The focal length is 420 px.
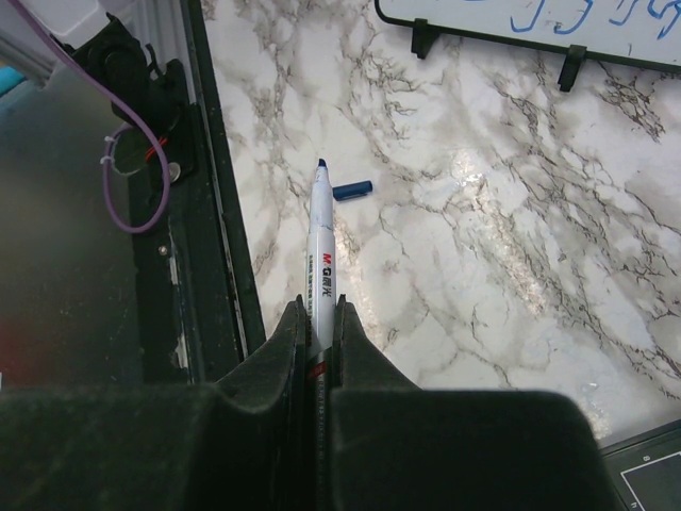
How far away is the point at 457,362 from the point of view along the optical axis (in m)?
0.339

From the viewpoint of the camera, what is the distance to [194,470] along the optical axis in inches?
1.34

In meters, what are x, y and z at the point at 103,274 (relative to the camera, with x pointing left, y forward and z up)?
(0.307, 0.531, -0.021)

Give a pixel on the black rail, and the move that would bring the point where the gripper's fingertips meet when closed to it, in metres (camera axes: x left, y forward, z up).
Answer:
(208,213), offset (0.154, 0.344, 0.072)

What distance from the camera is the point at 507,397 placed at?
33 mm

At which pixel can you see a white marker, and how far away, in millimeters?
(319, 250), 143 millimeters

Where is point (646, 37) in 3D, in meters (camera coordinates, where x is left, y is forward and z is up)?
(-0.231, 0.315, 0.168)

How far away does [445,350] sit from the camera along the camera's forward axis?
345mm

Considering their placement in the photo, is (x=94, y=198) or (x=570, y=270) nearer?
(x=570, y=270)

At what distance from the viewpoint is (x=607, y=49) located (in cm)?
33.2

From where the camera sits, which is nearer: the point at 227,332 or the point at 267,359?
the point at 267,359

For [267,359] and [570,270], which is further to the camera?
[570,270]

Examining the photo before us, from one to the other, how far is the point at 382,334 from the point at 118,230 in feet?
1.265

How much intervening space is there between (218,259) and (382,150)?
21.5 centimetres

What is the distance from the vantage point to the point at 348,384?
7.7cm

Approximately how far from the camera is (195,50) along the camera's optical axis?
0.591m

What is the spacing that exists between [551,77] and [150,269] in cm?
47.3

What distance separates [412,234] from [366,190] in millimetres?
66

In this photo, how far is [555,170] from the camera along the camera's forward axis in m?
0.350
